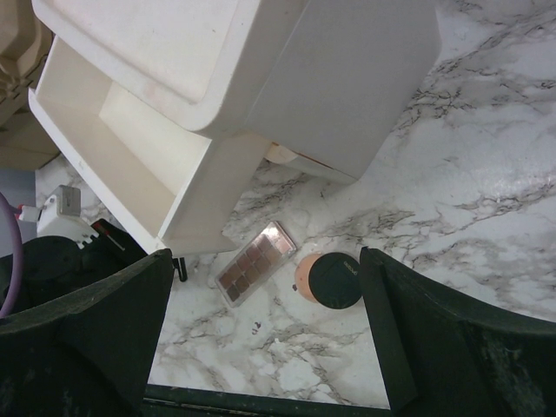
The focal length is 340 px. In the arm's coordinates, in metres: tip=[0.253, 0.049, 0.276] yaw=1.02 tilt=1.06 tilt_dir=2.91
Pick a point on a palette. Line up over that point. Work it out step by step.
Palette: at (259, 260)
Going straight down, the gripper lands at: (398, 249)
Gap right in the picture ≈ -0.181 m
Gap up in the picture ≈ -0.011 m
Picture right, in the arm's axes = (cos(yaw), sin(yaw)) = (cos(1.02), sin(1.02)) = (0.523, 0.852)
Picture up, in the arm's axes = (-sin(yaw), cos(yaw)) = (-0.852, 0.523)
Move = gap right · picture right + gap up · picture up = -0.181 · (0.523, 0.852) + (-0.011) · (-0.852, 0.523) = (-0.085, -0.160) m
Target = tip + move = (0.253, 0.049) + (-0.085, -0.160) = (0.168, -0.111) m
Distance to move = √((-0.085)² + (-0.160)²) = 0.181 m
Lined up to begin with (within 0.02 m)? 0.181 ≥ 0.02, so no
